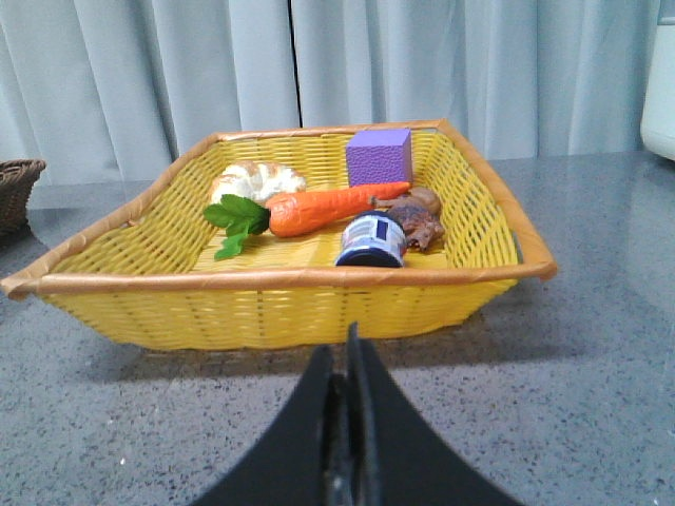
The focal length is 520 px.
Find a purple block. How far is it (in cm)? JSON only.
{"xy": [378, 153], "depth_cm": 51.6}
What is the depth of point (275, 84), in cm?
72.6
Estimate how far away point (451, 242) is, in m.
0.414
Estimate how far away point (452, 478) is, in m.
0.065
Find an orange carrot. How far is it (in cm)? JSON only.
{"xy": [301, 213], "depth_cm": 46.6}
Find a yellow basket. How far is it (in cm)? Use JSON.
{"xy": [139, 276], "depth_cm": 26.4}
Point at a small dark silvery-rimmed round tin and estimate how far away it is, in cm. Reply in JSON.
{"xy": [373, 239], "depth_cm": 33.1}
